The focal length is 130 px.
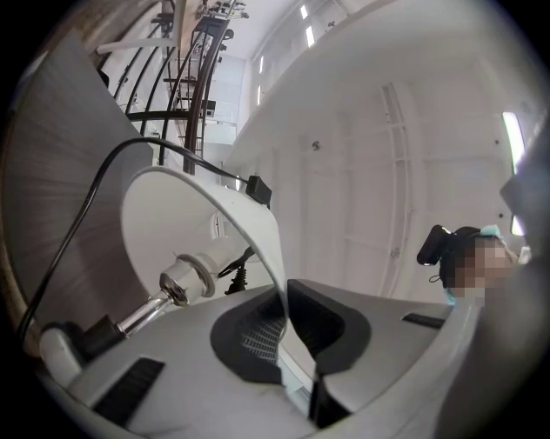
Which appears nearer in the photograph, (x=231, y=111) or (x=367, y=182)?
(x=367, y=182)

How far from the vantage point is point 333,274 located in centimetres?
310.8

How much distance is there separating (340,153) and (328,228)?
70.24 inches

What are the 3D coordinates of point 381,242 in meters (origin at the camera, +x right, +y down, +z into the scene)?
(1.945, 0.419, 1.980)

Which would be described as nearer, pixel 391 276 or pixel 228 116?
pixel 391 276

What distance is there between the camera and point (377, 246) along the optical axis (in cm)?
206.6

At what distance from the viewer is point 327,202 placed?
120.20 inches

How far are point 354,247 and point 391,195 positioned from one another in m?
1.317

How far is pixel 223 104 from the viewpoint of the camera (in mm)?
4983

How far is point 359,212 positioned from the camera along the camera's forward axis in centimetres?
234.2

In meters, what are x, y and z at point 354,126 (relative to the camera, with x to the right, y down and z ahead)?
(1.568, -1.844, 2.011)

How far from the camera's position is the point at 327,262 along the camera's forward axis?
3265 mm

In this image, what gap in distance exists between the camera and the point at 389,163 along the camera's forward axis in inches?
64.87

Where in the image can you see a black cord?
[90, 198]

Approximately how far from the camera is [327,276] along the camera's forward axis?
329.5 centimetres

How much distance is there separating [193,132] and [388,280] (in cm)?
334.7

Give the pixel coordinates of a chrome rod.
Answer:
[149, 311]

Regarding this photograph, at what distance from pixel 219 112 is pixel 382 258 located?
8247 mm
